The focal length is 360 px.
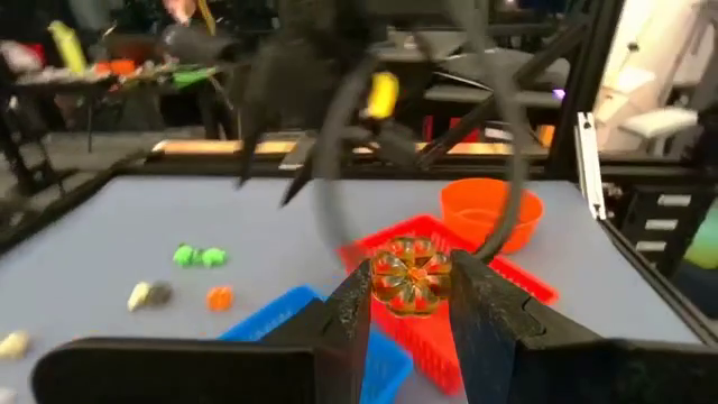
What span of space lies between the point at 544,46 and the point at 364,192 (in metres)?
0.321

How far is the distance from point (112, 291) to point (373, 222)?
0.296 meters

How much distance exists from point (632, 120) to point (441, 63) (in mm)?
695

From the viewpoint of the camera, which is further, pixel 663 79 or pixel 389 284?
pixel 663 79

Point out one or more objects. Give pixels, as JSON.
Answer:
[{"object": "clear orange pumpkin trinket", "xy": [410, 279]}]

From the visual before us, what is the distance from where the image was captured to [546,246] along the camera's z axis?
42.1cm

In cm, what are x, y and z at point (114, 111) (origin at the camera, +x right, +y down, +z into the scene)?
(-215.1, -82.1, 312.8)

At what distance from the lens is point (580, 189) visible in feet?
1.790

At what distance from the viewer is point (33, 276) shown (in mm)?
389

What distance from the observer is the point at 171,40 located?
0.227m

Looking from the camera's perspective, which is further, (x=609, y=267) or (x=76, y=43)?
(x=76, y=43)

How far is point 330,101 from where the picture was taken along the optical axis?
20.8 cm

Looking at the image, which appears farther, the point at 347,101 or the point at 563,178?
the point at 563,178

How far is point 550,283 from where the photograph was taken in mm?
368

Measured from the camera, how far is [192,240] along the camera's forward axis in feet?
1.453

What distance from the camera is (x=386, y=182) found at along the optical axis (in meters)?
0.573

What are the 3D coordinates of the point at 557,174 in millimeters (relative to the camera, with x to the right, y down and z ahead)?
(304, -49, 563)

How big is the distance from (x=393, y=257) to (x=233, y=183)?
1.706ft
